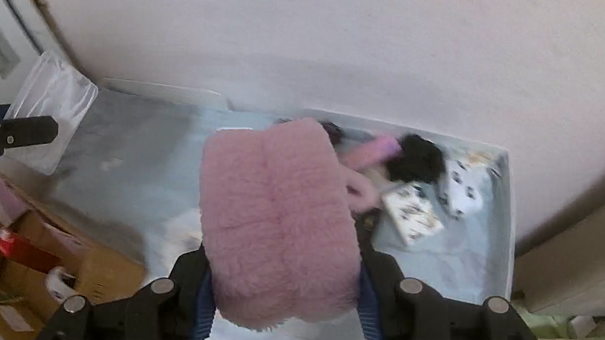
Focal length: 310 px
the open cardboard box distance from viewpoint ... 29.0 centimeters
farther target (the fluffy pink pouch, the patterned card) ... the patterned card
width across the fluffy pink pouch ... 5.0 centimeters
